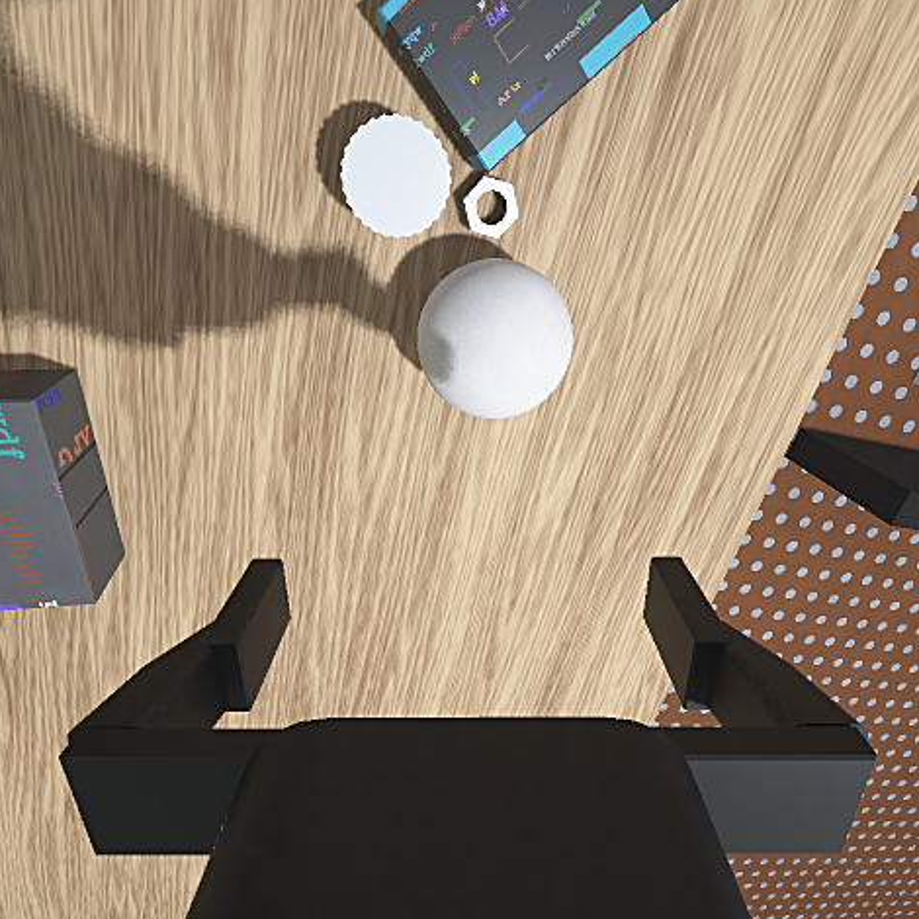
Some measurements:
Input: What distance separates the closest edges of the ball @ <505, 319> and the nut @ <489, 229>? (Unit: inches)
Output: 0.4
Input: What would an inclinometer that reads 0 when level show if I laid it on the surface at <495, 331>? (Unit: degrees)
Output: 22
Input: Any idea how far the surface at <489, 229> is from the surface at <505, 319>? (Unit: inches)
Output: 2.1
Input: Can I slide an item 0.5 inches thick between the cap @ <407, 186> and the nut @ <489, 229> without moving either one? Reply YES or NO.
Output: NO
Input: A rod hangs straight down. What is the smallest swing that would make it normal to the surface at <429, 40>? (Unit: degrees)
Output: 0
